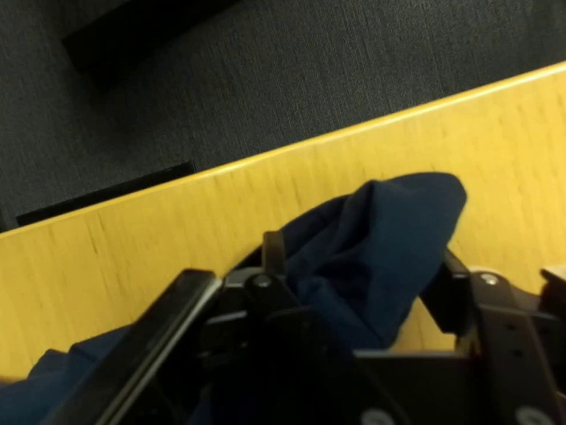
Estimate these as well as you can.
- What's the distance from my viewpoint to the surface at (32, 201)?
(A) 492 millimetres (B) 1013 millimetres
- B
- If you measured straight from the surface at (467, 404) to the yellow wooden table at (547, 154) with a ruler, what would you get?
(A) 255 millimetres (B) 134 millimetres
- B
- Guess how far the yellow wooden table at (547, 154) is from the lens.
(A) 92 millimetres (B) 177 millimetres
- B
